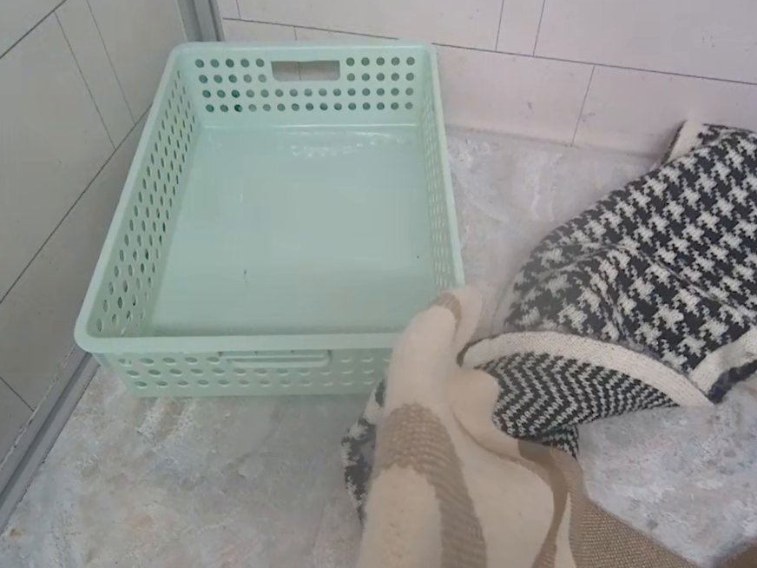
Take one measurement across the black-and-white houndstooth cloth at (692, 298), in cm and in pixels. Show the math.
True size ~ 17.2 cm
Opposite edges: (621, 187), (743, 377)
Size in the image = sqrt((743 - 621)**2 + (377 - 187)**2) = 226 px
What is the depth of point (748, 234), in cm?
49.6
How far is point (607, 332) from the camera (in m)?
0.41
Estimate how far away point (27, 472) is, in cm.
40.5
